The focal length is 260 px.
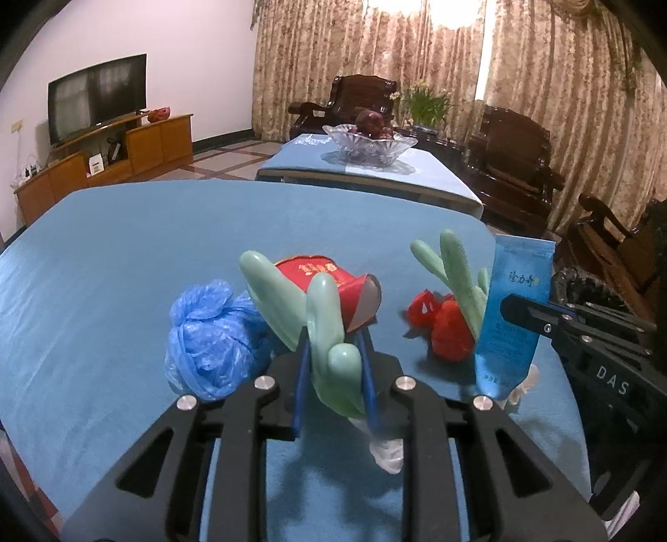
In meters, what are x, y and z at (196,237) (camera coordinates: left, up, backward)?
(0.192, 0.051, -0.317)

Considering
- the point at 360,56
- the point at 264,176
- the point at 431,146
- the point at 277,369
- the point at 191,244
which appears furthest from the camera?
the point at 360,56

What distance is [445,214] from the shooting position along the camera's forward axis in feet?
1.482

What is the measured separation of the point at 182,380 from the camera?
0.159 metres

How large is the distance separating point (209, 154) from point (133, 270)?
10.466ft

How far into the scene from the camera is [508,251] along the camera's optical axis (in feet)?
0.470

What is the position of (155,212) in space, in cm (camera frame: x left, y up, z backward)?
(32.2, 11.0, -37.0)

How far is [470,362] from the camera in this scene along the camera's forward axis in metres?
0.200

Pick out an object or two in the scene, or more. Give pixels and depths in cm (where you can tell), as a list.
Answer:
- blue table (104,250)
- red cup (353,299): 18.8 cm

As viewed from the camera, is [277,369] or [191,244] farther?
[191,244]

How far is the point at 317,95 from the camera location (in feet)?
8.735

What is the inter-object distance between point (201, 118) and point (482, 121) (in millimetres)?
3268

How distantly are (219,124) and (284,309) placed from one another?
3.764m

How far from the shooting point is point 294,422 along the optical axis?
0.214ft

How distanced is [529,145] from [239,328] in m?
2.695

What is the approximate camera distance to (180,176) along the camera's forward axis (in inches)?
79.49

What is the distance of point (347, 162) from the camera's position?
2.108 ft

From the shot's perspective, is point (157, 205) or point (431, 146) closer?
point (157, 205)
